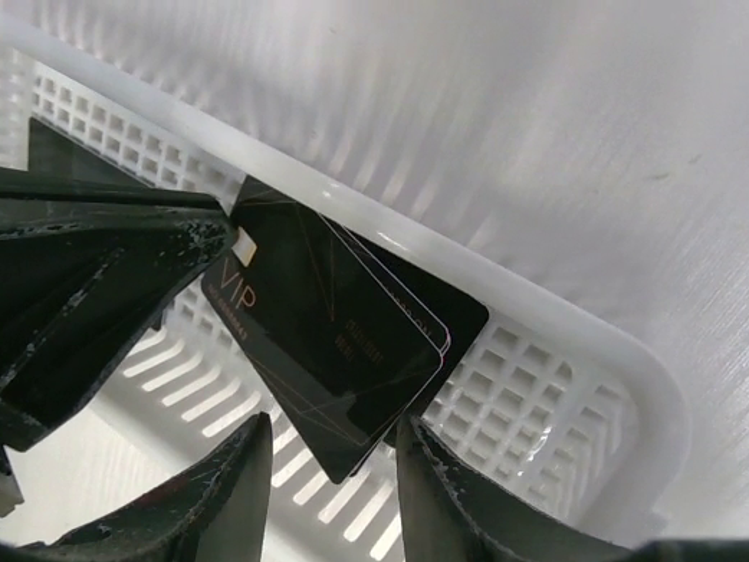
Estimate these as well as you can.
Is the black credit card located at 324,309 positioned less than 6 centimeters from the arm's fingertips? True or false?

true

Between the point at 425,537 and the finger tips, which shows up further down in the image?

the point at 425,537

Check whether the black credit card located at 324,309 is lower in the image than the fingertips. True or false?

false

